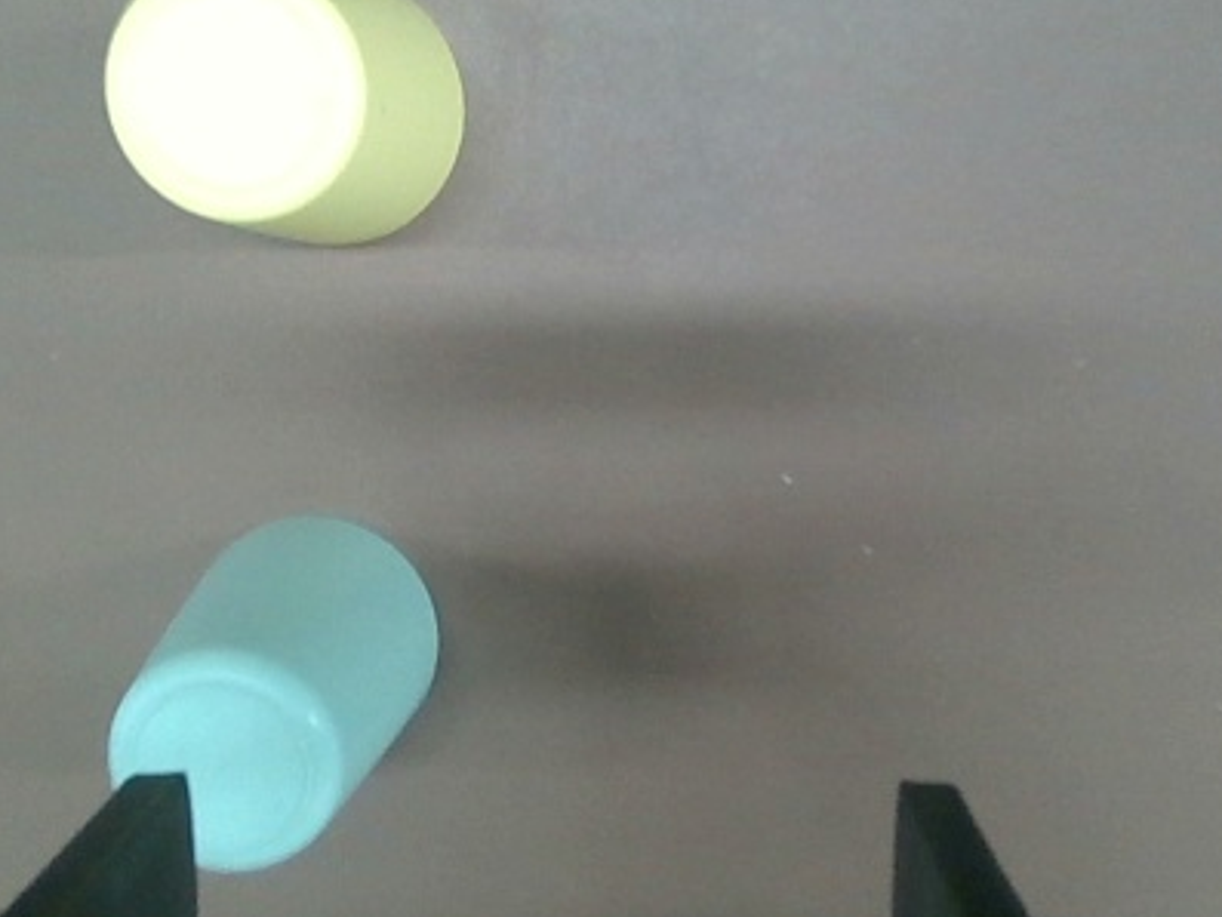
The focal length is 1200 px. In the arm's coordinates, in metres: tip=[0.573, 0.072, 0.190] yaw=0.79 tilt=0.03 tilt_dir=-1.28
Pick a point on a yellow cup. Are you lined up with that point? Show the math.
Yellow cup: at (281, 93)
Where the gripper would land: (600, 491)
Error right in the picture: about -0.065 m
Error up in the picture: about 0.106 m
Picture right, in the arm's axes = (cos(yaw), sin(yaw)) = (cos(0.79), sin(0.79)) = (0.704, 0.710)
Picture up, in the arm's axes = (-sin(yaw), cos(yaw)) = (-0.710, 0.704)
Move = error right * picture right + error up * picture up = -0.065 * (0.704, 0.710) + 0.106 * (-0.710, 0.704) = (-0.121, 0.028) m
Target = tip + move = (0.573, 0.072) + (-0.121, 0.028) = (0.452, 0.100) m
Length of the move = sqrt((-0.121)^2 + 0.028^2) = 0.124 m
Lined up (within 0.02 m)? 0.124 >= 0.02, so no
